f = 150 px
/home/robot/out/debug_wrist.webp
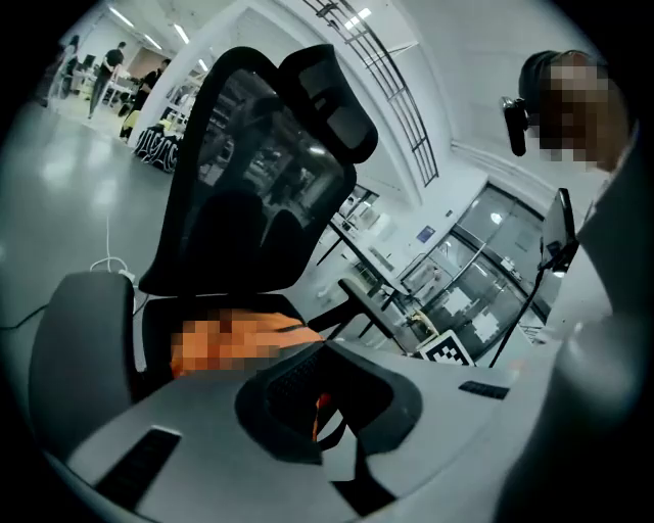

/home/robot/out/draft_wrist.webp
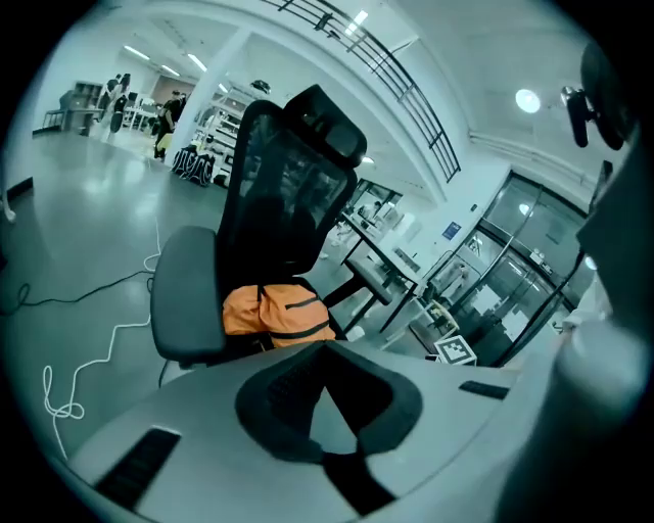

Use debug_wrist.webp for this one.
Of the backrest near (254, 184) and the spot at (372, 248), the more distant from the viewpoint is the spot at (372, 248).
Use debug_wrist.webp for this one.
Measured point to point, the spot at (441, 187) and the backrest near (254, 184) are 5.0 m apart.
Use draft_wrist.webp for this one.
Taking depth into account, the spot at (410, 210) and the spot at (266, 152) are 4.9 m apart.
